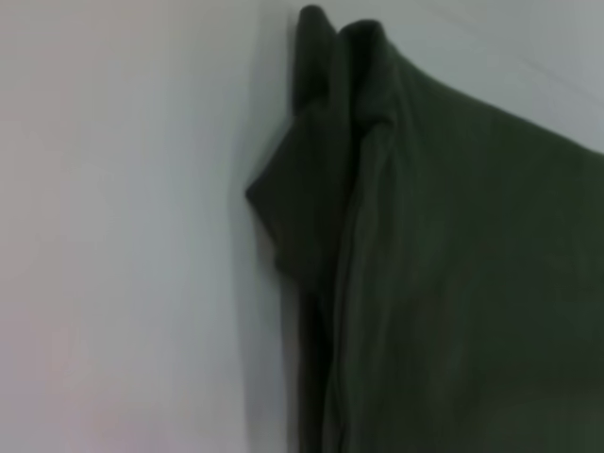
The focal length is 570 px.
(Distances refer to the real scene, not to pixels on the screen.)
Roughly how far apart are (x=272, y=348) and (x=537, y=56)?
1.148 feet

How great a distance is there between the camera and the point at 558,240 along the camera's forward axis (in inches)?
15.18

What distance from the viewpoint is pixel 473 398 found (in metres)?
0.292

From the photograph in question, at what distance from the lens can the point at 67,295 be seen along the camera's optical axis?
0.197 meters

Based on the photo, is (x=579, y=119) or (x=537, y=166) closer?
(x=537, y=166)

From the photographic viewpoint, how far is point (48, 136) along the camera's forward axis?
20.9 centimetres

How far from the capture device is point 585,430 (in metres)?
0.340

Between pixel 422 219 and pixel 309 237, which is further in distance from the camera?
pixel 422 219

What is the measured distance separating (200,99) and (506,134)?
0.228 metres

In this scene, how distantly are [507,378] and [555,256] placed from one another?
0.106 metres

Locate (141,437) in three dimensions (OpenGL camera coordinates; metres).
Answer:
(-0.052, -0.070, -0.196)

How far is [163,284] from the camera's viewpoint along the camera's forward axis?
8.55 inches

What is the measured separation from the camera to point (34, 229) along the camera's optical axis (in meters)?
0.197

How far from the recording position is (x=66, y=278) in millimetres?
198

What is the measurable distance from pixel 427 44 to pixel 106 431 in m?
0.297

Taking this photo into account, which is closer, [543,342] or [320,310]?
[320,310]

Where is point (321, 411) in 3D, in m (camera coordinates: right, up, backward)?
(0.011, -0.076, -0.241)
